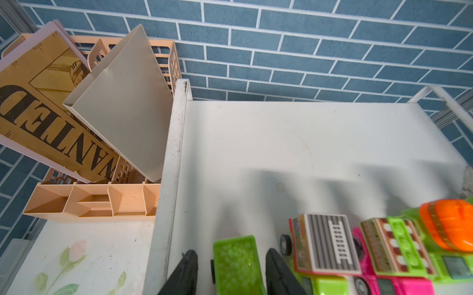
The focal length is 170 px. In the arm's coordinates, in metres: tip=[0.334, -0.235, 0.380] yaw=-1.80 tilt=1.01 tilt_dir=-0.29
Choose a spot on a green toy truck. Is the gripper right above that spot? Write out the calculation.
Green toy truck: pixel (236, 265)
Going straight down, the gripper lands at: (231, 251)
Offset right in the image ≈ 0.003 m
Offset up in the image ≈ -0.005 m
Image right, in the arm's axes = (cos(yaw), sin(yaw)) = (cos(-1.80), sin(-1.80)) = (-0.227, -0.974)
Image up, in the arm's axes = (-sin(yaw), cos(yaw)) = (0.974, -0.227)
Move = offset right × image right + offset up × image up = 0.003 × (-0.227, -0.974) + (-0.005) × (0.974, -0.227) = (-0.006, -0.002) m
Goal = tip + move = (0.334, -0.235) + (-0.006, -0.002) = (0.328, -0.237) m
Distance to move = √((-0.006)² + (-0.002)²) = 0.006 m
Lined up (within 0.02 m)? 0.006 < 0.02, so yes
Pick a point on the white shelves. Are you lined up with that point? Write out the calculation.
White shelves: pixel (281, 140)
Going straight down, the gripper lands at: (231, 251)
Offset right in the image ≈ 0.056 m
Offset up in the image ≈ 0.096 m
Image right, in the arm's axes = (cos(yaw), sin(yaw)) = (cos(-1.80), sin(-1.80)) = (-0.227, -0.974)
Image up, in the arm's axes = (-sin(yaw), cos(yaw)) = (0.974, -0.227)
Move = offset right × image right + offset up × image up = 0.056 × (-0.227, -0.974) + 0.096 × (0.974, -0.227) = (0.081, -0.076) m
Goal = tip + move = (0.334, -0.235) + (0.081, -0.076) = (0.415, -0.311) m
Distance to move = √(0.081² + (-0.076)²) = 0.111 m
Lined up (within 0.02 m)? 0.111 ≥ 0.02, so no
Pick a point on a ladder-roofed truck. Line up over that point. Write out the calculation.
Ladder-roofed truck: pixel (324, 245)
Going straight down, the gripper lands at: (231, 251)
Offset right in the image ≈ 0.051 m
Offset up in the image ≈ 0.003 m
Image right, in the arm's axes = (cos(yaw), sin(yaw)) = (cos(-1.80), sin(-1.80)) = (-0.227, -0.974)
Image up, in the arm's axes = (-sin(yaw), cos(yaw)) = (0.974, -0.227)
Move = offset right × image right + offset up × image up = 0.051 × (-0.227, -0.974) + 0.003 × (0.974, -0.227) = (-0.009, -0.050) m
Goal = tip + move = (0.334, -0.235) + (-0.009, -0.050) = (0.325, -0.285) m
Distance to move = √((-0.009)² + (-0.050)²) = 0.051 m
Already lined up (within 0.02 m)? 0.051 ≥ 0.02, so no
